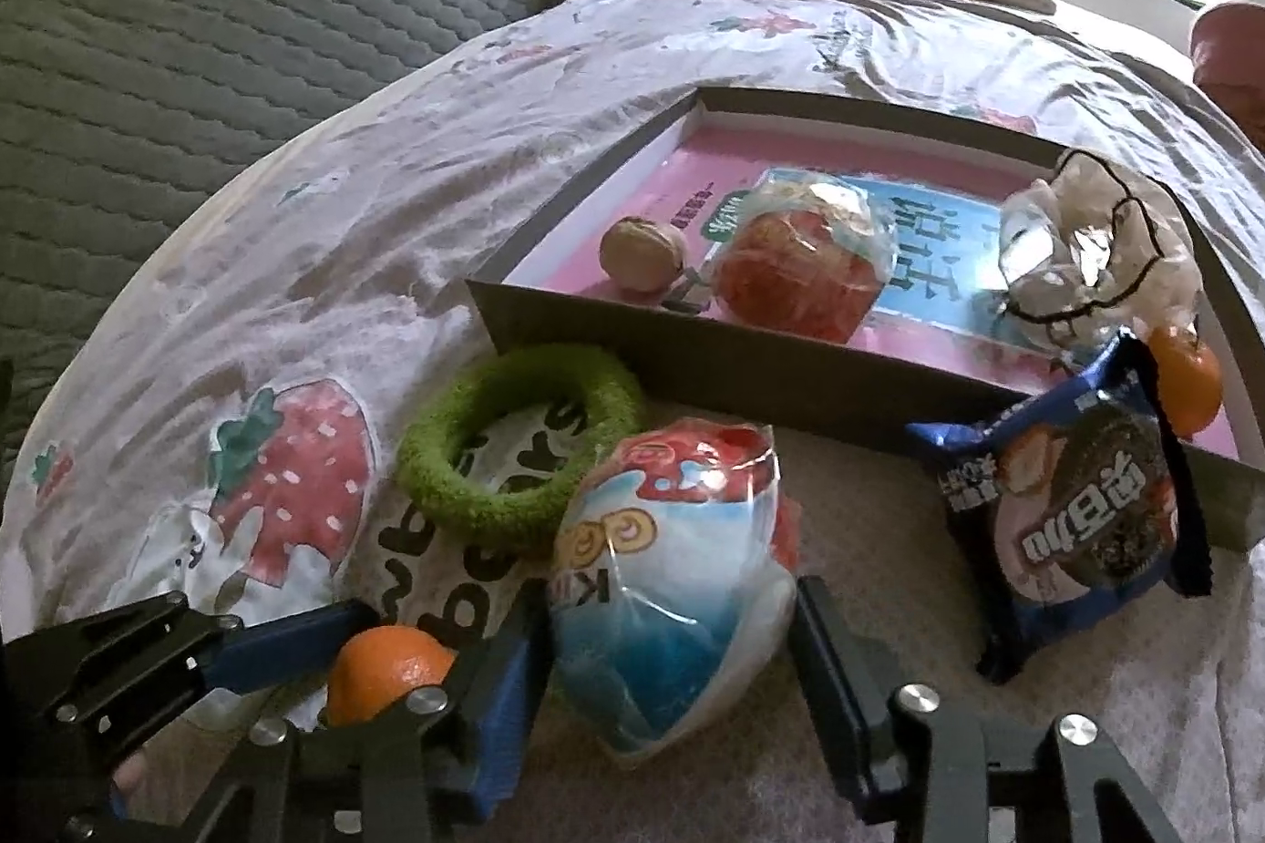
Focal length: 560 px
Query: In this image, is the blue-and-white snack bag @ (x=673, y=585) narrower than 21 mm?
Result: No
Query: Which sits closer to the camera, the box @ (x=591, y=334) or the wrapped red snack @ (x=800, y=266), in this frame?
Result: wrapped red snack
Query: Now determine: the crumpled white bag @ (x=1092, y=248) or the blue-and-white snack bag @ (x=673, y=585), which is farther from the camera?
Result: crumpled white bag
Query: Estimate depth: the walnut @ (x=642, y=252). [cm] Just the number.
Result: 19.1
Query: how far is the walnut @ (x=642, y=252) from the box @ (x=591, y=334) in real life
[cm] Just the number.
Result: 4.2
